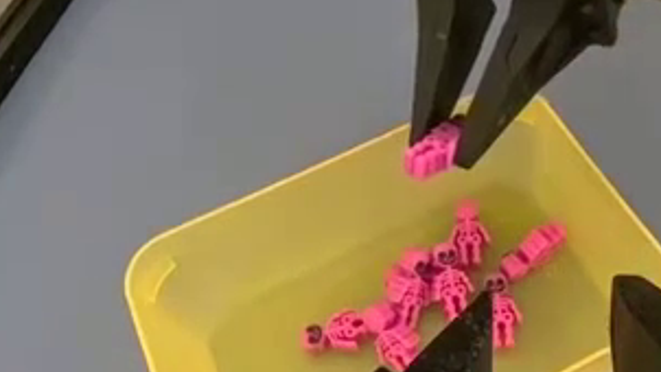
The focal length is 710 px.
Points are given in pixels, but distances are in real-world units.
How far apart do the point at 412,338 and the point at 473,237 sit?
0.183ft

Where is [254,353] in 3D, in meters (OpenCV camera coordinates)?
(-0.032, 0.075, 0.331)

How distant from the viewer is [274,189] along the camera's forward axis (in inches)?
11.81

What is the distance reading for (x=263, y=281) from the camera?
0.342 metres

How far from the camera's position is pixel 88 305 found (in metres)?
0.367

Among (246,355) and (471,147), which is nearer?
(471,147)

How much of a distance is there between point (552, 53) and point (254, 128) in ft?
0.659

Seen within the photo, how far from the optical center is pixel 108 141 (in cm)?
42.3

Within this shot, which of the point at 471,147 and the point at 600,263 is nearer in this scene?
the point at 471,147

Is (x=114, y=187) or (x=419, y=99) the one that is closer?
(x=419, y=99)

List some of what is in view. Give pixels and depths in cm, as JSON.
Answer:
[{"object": "pink trinket", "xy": [432, 154], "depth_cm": 25.2}]

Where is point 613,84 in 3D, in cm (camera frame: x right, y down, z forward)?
(15.6, -5.7, 37.2)

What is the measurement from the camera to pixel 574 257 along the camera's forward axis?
0.320m

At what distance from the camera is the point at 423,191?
0.338 m

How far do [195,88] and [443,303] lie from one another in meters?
0.205

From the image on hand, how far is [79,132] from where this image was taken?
432 mm

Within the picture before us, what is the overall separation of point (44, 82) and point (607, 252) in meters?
0.344

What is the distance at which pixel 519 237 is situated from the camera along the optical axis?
0.332m
